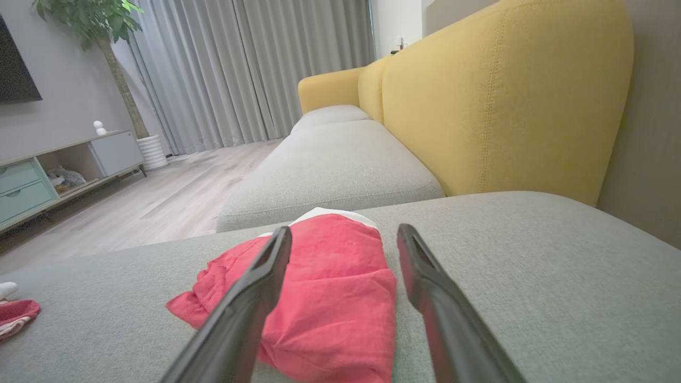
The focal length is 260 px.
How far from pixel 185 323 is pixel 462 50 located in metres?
0.66

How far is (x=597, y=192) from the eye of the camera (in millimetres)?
551

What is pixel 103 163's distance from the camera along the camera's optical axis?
2.16 metres

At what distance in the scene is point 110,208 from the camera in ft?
6.24

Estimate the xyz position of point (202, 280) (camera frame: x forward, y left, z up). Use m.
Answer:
(0.236, 0.125, -0.061)

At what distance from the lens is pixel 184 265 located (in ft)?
1.15

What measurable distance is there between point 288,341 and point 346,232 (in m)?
0.12

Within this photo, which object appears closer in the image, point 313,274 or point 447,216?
point 313,274

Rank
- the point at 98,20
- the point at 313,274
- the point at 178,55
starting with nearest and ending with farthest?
the point at 313,274 < the point at 98,20 < the point at 178,55

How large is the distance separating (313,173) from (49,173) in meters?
2.51

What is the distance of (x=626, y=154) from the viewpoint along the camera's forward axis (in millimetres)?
502

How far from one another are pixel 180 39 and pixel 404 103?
10.992ft

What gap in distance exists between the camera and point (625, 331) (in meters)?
0.19

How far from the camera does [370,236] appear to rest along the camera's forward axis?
27.6cm

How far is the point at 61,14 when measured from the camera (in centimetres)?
213.7

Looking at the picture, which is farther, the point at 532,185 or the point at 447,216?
the point at 532,185

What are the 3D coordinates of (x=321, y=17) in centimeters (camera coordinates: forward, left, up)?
(297.8, 23.1, 225.8)

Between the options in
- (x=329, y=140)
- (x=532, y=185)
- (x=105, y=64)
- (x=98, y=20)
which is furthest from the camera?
(x=105, y=64)

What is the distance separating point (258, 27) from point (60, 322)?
3.61m

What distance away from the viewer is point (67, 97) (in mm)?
2210

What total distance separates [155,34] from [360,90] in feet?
8.70

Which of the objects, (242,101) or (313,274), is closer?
(313,274)

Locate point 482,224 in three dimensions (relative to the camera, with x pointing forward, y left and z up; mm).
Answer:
(346, -188, -15)
